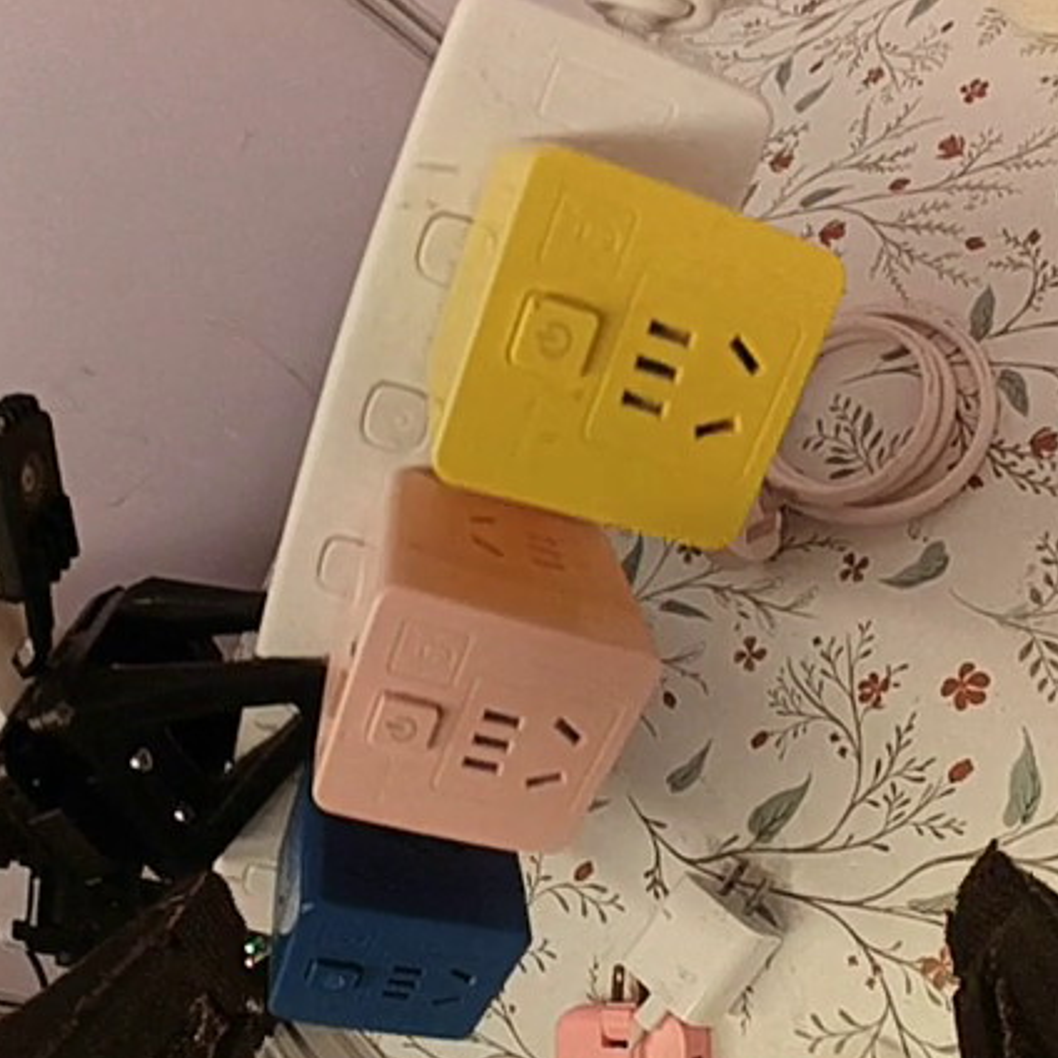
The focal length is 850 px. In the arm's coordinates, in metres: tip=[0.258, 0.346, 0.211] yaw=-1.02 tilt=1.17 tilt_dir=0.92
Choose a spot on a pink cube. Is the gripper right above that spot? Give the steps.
Pink cube: at (487, 697)
Going straight down, the gripper lands at: (1022, 919)
Gap right in the image ≈ -0.048 m
Gap up in the image ≈ 0.048 m
Image right, in the arm's axes = (cos(yaw), sin(yaw)) = (cos(-1.02), sin(-1.02)) = (0.523, -0.852)
Image up, in the arm's axes = (-sin(yaw), cos(yaw)) = (0.852, 0.523)
Move = gap right × image right + gap up × image up = -0.048 × (0.523, -0.852) + 0.048 × (0.852, 0.523) = (0.016, 0.066) m
Target = tip + move = (0.258, 0.346) + (0.016, 0.066) = (0.274, 0.412) m
Distance to move = √(0.016² + 0.066²) = 0.068 m
Lined up (within 0.02 m)? 0.068 ≥ 0.02, so no
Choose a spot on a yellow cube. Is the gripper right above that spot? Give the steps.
Yellow cube: at (630, 340)
Going straight down, the gripper lands at: (1022, 919)
Gap right in the image ≈ 0.009 m (measured parallel to the ground, though from here the point appears left of the landing spot)
Gap up in the image ≈ 0.089 m
Image right, in the arm's axes = (cos(yaw), sin(yaw)) = (cos(-1.02), sin(-1.02)) = (0.523, -0.852)
Image up, in the arm's axes = (-sin(yaw), cos(yaw)) = (0.852, 0.523)
Move = gap right × image right + gap up × image up = 0.009 × (0.523, -0.852) + 0.089 × (0.852, 0.523) = (0.081, 0.039) m
Target = tip + move = (0.258, 0.346) + (0.081, 0.039) = (0.339, 0.385) m
Distance to move = √(0.081² + 0.039²) = 0.090 m
Lined up (within 0.02 m)? 0.090 ≥ 0.02, so no
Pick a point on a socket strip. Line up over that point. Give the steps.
Socket strip: at (525, 73)
Going straight down, the gripper lands at: (1022, 919)
Gap right in the image ≈ 0.002 m
Gap up in the image ≈ 0.162 m
Image right, in the arm's axes = (cos(yaw), sin(yaw)) = (cos(-1.02), sin(-1.02)) = (0.523, -0.852)
Image up, in the arm's axes = (-sin(yaw), cos(yaw)) = (0.852, 0.523)
Move = gap right × image right + gap up × image up = 0.002 × (0.523, -0.852) + 0.162 × (0.852, 0.523) = (0.139, 0.083) m
Target = tip + move = (0.258, 0.346) + (0.139, 0.083) = (0.397, 0.429) m
Distance to move = √(0.139² + 0.083²) = 0.162 m
Already lined up (within 0.02 m)? 0.162 ≥ 0.02, so no
